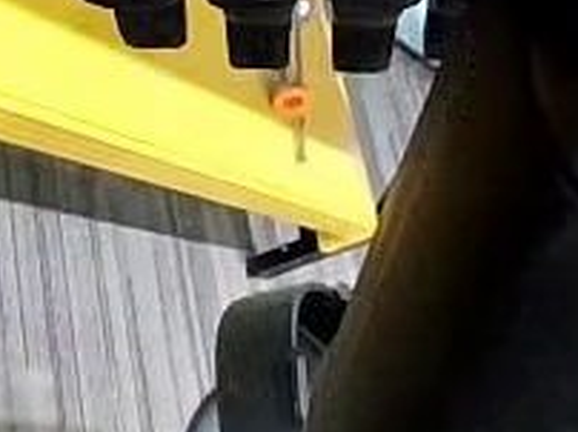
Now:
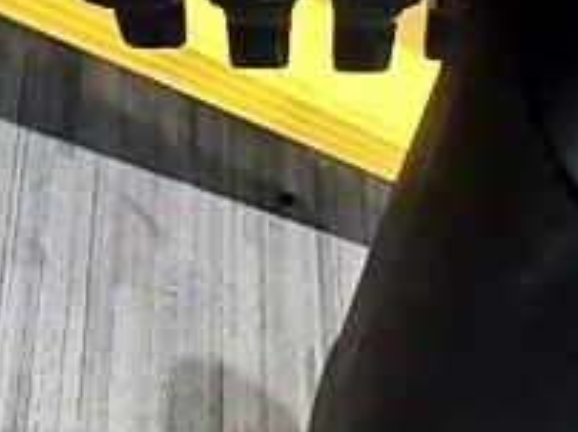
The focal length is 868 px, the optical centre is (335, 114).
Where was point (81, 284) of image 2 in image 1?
out of view
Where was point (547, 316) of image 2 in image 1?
on the gripper
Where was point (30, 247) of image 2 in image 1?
out of view
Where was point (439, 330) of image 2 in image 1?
on the gripper
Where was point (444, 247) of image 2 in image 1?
on the gripper
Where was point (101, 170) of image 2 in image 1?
out of view
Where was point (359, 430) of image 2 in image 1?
on the gripper
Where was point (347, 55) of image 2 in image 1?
on the gripper
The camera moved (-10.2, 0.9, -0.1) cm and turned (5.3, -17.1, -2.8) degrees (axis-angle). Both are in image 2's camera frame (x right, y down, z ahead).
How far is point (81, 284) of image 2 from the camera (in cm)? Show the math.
Same point in image 1: out of view, so can't triangulate
Depth by eye ~ 60.1 cm
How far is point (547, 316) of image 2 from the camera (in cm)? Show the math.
Same point in image 1: it moves with the camera, so can't triangulate
Depth by eye ~ 6.8 cm
